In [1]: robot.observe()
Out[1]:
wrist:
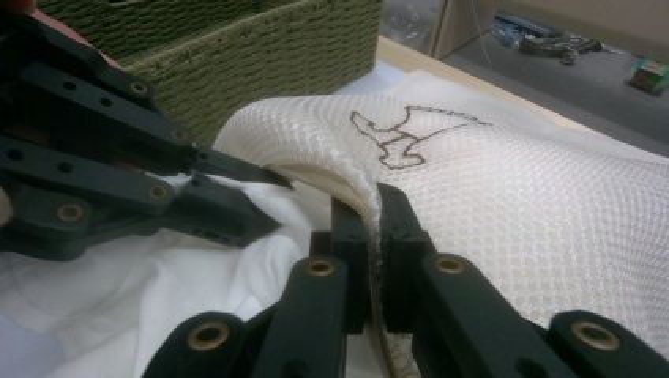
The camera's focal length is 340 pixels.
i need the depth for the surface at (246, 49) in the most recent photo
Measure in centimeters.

31.5 centimetres.

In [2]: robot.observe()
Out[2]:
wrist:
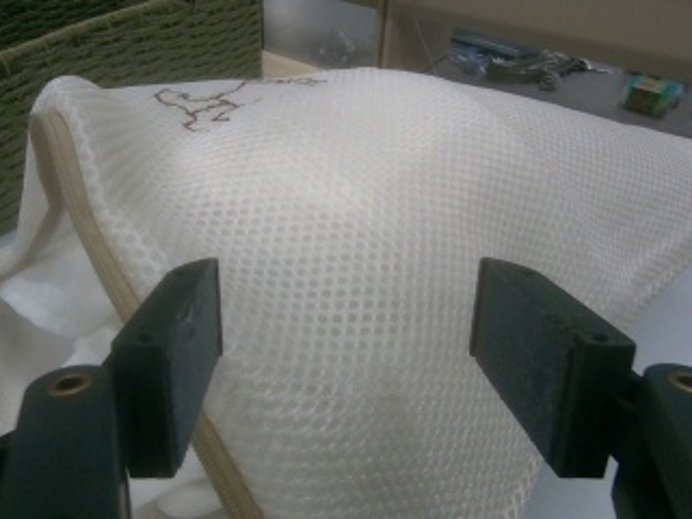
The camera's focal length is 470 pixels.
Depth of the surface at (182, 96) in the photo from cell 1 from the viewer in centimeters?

29.4 centimetres.

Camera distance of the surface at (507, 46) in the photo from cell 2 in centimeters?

208.6 centimetres.

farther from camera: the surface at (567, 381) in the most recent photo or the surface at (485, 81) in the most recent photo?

The surface at (485, 81) in the most recent photo.

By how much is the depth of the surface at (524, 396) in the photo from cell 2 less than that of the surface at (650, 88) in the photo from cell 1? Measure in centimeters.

148.4 centimetres.

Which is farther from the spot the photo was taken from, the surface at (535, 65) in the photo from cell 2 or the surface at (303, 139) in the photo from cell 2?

The surface at (535, 65) in the photo from cell 2.

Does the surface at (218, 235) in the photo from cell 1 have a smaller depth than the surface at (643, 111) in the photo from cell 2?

Yes.

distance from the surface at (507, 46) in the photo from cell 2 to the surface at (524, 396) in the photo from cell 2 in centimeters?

230.9 centimetres.

